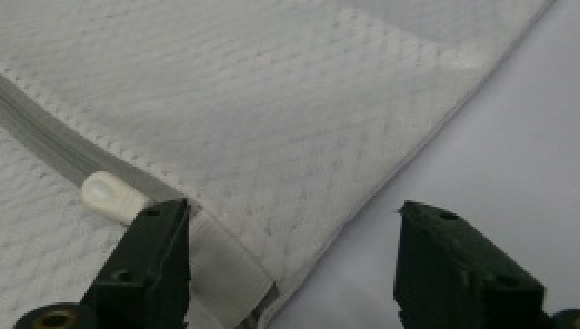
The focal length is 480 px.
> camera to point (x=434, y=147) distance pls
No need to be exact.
Around 15 centimeters.
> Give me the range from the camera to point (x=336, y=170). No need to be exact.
Around 14 centimeters.
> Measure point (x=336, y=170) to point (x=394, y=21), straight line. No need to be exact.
Around 7 centimeters.
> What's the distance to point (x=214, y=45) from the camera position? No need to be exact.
Around 18 centimeters.
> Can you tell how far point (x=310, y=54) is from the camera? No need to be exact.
Around 18 centimeters.
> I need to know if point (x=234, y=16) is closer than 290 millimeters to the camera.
Yes.
